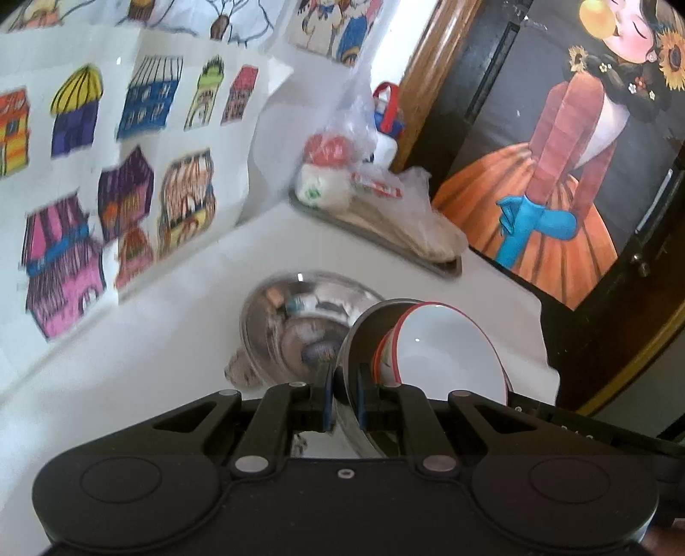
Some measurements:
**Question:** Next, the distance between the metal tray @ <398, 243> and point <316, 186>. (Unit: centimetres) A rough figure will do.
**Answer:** 15 centimeters

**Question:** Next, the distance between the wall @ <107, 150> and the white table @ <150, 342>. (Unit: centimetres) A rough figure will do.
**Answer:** 16 centimeters

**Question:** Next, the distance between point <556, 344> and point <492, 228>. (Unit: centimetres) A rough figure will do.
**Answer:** 53 centimeters

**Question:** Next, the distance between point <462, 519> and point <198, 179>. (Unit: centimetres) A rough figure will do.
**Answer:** 33 centimeters

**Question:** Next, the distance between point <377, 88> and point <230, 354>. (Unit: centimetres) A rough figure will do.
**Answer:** 53 centimeters

